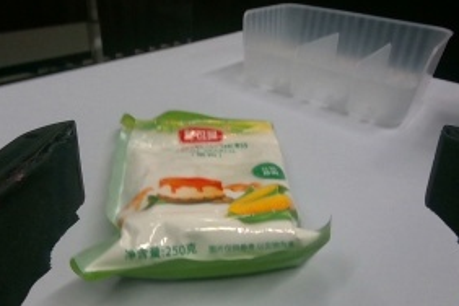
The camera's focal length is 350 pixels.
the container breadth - 8.5 in.
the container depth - 16.3 in.
